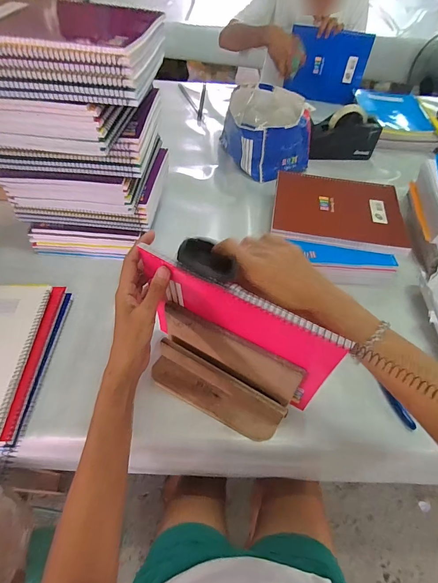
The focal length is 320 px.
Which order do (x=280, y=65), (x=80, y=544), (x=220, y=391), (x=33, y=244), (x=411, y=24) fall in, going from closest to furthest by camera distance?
(x=80, y=544)
(x=220, y=391)
(x=33, y=244)
(x=280, y=65)
(x=411, y=24)

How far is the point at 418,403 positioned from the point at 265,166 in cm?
61.8

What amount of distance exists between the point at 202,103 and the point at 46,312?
0.81m

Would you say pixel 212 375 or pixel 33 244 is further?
pixel 33 244

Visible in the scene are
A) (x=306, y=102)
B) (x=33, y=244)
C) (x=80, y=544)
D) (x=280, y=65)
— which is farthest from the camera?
(x=280, y=65)

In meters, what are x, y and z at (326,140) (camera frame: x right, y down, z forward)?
(0.283, -0.398, 0.851)

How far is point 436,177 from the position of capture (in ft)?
2.04

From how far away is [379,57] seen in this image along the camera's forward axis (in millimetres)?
1683

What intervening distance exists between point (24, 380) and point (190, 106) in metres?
0.88

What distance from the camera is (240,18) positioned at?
1008 mm

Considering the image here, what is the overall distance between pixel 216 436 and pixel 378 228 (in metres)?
0.47

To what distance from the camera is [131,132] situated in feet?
1.64

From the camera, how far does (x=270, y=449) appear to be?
0.46 m

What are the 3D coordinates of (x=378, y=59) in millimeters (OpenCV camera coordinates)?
(834, -1216, 1699)

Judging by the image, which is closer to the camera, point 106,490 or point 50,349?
point 106,490

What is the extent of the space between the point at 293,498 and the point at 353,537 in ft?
2.00

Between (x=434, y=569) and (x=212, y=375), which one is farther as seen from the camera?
(x=434, y=569)

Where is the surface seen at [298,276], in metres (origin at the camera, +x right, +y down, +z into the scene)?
(0.083, -0.016, 0.339)

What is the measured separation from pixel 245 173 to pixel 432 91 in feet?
4.29

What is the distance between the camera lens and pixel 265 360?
40.2 cm

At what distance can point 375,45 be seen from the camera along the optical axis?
1639 millimetres

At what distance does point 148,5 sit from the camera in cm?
163.7

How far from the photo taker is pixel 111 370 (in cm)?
34.7
